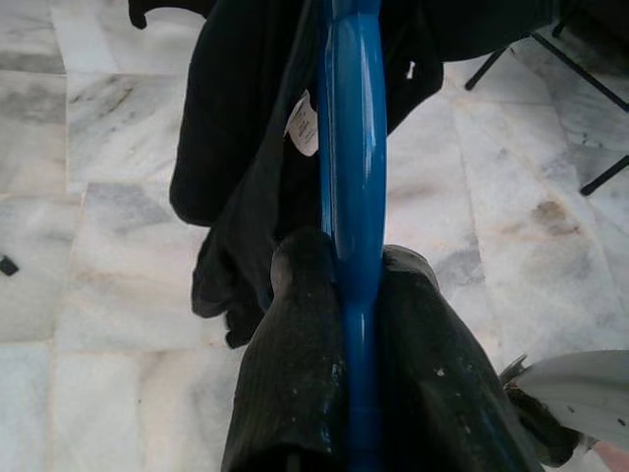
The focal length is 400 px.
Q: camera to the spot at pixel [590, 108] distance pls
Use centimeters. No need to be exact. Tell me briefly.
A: It's roughly 113 cm from the lens.
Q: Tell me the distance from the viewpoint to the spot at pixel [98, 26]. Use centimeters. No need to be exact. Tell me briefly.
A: About 103 cm.
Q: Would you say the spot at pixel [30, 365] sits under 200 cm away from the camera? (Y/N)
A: Y
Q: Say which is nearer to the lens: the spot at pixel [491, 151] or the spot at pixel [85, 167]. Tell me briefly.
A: That's the spot at pixel [85, 167].
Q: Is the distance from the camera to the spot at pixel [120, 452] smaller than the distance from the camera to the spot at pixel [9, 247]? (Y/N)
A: Y
